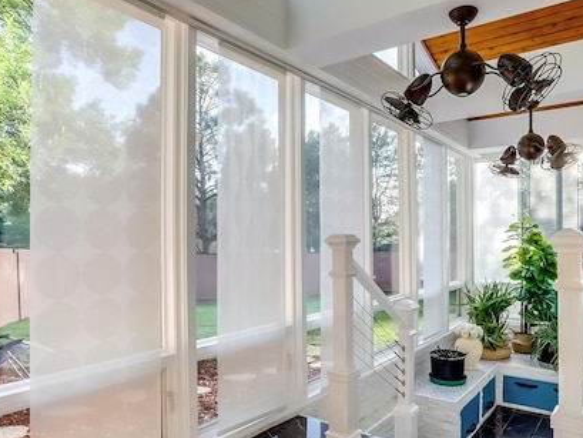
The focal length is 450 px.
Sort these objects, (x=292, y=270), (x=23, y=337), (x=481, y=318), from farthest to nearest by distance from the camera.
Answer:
(x=481, y=318) > (x=292, y=270) > (x=23, y=337)

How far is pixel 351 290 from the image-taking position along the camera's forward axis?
2513 mm

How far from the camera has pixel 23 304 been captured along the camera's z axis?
176 centimetres

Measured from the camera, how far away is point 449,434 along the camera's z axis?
3.48 metres

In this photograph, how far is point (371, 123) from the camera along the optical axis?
3832 millimetres

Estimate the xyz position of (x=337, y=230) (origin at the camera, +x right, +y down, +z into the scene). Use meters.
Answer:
(0.34, 0.09, 3.26)

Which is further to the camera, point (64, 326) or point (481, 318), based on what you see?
point (481, 318)

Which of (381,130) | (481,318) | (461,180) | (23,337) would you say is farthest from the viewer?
(461,180)

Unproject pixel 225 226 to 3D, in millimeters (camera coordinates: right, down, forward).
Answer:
(-350, 43, 2485)

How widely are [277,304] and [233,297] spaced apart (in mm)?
368

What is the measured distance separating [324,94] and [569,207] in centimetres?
379

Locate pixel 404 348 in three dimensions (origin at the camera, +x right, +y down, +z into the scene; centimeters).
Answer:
(77, 89, 297)

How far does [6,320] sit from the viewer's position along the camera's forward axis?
5.72ft

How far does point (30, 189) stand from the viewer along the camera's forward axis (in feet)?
5.85

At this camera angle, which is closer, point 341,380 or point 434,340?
point 341,380

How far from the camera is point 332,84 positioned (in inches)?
130

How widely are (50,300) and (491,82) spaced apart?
345 cm

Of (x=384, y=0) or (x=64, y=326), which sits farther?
(x=384, y=0)

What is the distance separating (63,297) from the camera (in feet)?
5.95

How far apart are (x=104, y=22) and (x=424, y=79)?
1455 millimetres

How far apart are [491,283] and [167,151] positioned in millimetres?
4802

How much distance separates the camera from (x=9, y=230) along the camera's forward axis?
1.77 m

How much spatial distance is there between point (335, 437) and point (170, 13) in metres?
2.31
